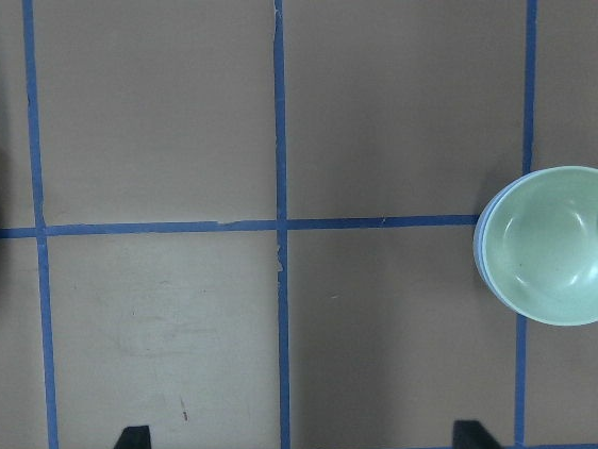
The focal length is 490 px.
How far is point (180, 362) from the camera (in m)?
0.501
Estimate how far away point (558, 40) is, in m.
0.471
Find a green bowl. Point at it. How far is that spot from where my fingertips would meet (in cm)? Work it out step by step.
Where the fingertips would meet: pixel (298, 433), depth ≈ 16.0 cm
Green bowl: pixel (535, 244), depth ≈ 48.7 cm
Ahead = object depth - fingertip depth = 48.7 - 16.0 = 32.7 cm
Right of the fingertips ≈ 25.9 cm
Down from the fingertips ≈ -6.9 cm
Total distance = sqrt(ahead^2 + right^2 + down^2) = sqrt(32.7^2 + 25.9^2 + (-6.9)^2) = 42.3 cm
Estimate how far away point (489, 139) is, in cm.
48.1
